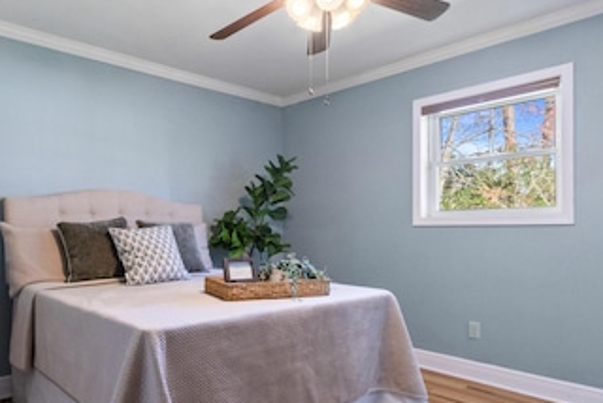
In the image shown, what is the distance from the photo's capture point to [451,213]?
12.2 feet

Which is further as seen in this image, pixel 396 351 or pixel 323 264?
pixel 323 264

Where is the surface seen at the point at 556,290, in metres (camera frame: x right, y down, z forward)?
(1.59, 0.61, 3.24)

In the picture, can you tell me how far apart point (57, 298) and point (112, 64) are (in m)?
2.10

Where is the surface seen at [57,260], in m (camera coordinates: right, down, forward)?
(-1.58, 0.38, 2.54)

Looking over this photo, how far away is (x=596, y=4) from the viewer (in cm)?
320

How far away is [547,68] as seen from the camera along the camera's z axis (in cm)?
339

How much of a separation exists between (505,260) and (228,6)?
101 inches

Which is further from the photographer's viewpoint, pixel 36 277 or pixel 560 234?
pixel 560 234

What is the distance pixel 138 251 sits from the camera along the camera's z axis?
2562 millimetres

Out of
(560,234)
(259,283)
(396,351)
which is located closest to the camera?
(259,283)

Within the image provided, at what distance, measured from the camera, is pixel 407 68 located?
155 inches

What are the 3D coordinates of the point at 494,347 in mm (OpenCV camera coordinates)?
(1310, 1067, 3410)

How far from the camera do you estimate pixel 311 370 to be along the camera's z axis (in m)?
1.96

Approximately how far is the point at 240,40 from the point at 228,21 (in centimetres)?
30

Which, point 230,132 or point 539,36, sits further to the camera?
point 230,132

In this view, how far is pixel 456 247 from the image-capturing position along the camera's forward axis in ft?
11.9

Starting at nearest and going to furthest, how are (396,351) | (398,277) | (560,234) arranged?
(396,351) < (560,234) < (398,277)

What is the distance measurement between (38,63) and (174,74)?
3.79 ft

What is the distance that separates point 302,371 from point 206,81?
2.96 metres

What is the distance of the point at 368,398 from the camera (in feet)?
7.94

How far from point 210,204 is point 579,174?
2721 mm

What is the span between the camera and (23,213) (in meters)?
2.58
